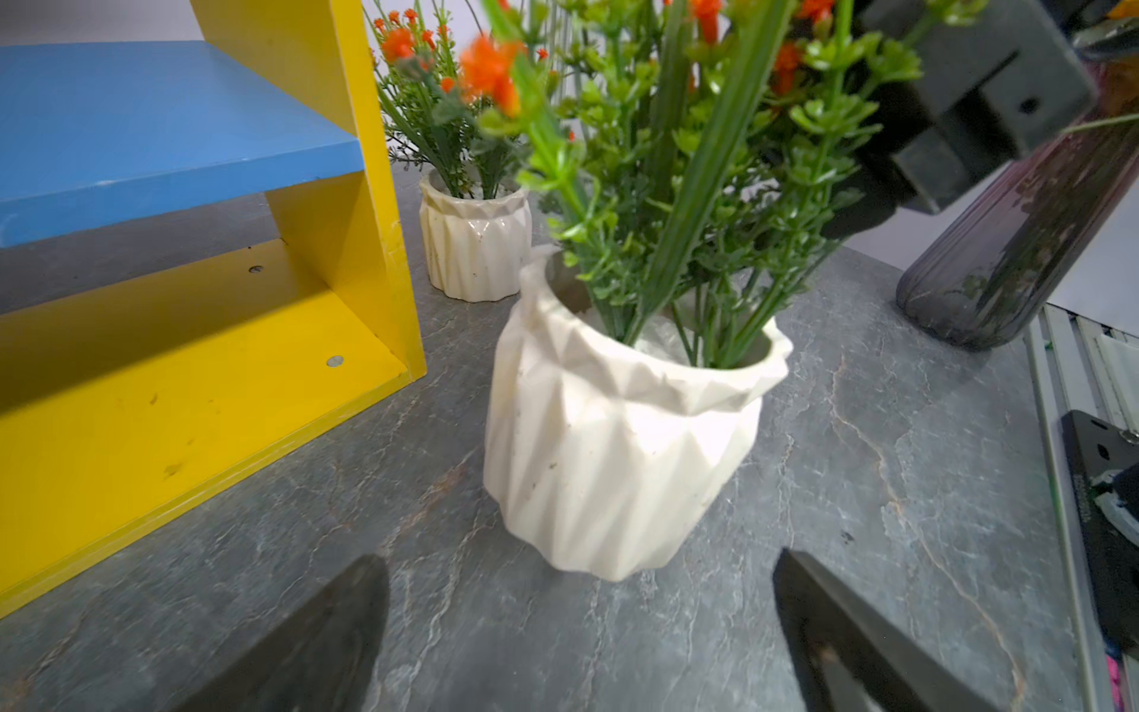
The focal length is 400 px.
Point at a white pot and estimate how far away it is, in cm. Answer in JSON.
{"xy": [619, 434], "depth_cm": 11.6}
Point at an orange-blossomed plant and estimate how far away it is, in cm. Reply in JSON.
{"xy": [686, 105], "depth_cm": 9.5}
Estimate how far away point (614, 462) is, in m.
0.119
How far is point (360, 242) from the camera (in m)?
0.225
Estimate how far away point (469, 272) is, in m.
0.321
